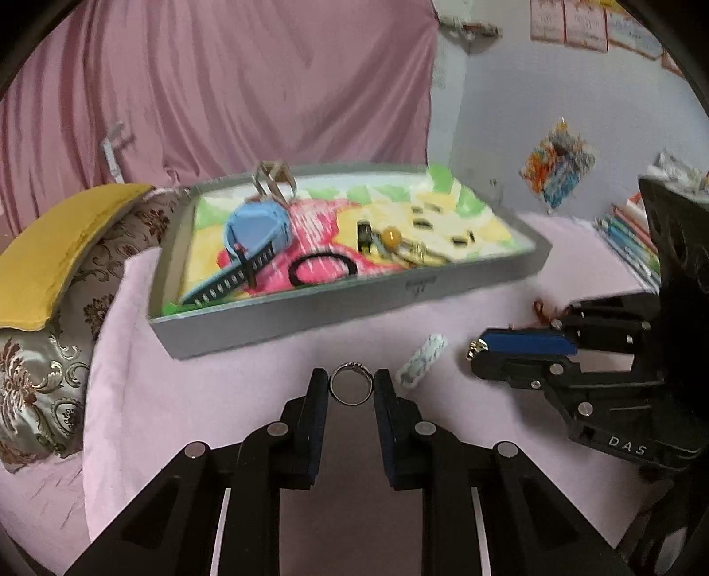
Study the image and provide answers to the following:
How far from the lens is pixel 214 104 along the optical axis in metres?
0.806

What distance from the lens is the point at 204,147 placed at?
0.929 meters

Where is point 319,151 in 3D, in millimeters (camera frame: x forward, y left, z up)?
(1124, 144, 740)

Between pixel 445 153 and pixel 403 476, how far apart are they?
1647mm

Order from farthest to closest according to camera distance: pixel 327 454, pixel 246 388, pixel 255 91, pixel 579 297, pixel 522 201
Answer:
pixel 522 201
pixel 255 91
pixel 579 297
pixel 246 388
pixel 327 454

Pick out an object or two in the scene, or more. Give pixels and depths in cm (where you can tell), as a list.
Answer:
- silver ring [352, 389]
- black hair tie [322, 269]
- yellow cushion [53, 248]
- grey tray [354, 310]: 16.8 cm
- blue watch [255, 235]: 20.7 cm
- amber-bead bracelet [392, 239]

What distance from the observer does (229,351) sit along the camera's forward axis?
154 mm

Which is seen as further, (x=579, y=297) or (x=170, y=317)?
(x=579, y=297)

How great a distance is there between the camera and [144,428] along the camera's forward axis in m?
0.109

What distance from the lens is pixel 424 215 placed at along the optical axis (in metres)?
0.302

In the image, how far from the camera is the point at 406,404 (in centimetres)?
9.2

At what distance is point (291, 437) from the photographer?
0.076 meters

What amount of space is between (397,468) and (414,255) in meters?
0.192

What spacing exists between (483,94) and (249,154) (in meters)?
1.203

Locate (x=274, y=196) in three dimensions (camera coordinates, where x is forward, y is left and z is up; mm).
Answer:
(246, 75, 111)

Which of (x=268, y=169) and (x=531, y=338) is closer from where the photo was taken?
(x=531, y=338)

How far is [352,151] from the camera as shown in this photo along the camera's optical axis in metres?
1.162

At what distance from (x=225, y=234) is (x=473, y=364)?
19.1cm
